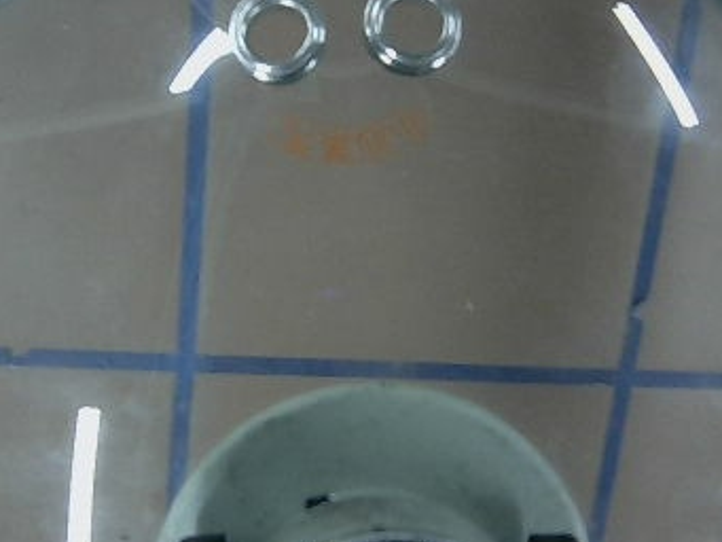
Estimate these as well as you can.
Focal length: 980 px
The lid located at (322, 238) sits 19 inches from the camera.
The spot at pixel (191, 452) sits 19 inches from the camera.
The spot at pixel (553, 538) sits 6 inches from the camera.
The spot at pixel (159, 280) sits 18 inches from the camera.
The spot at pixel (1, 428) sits 17 inches from the camera.
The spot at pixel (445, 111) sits 19 inches from the camera.
